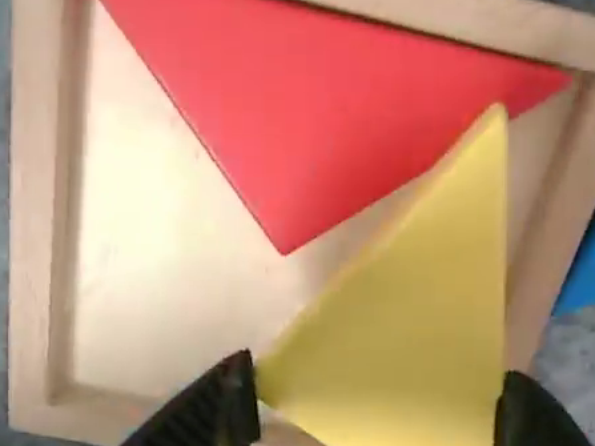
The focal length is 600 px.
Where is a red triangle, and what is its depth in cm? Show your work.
Position in the image: (301, 112)
Edges: (267, 234), (324, 11)
Span in the image = sqrt((324 - 267)^2 + (234 - 11)^2) = 230 px
Real span: about 4.7 cm
Distance = focal length * real span / span in the image = 600 * 4.7 / 230 = 12.3 cm
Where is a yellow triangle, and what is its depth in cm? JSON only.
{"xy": [414, 350], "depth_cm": 12.2}
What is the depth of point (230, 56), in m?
0.12
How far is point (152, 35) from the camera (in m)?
0.12
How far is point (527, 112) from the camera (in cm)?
12.8
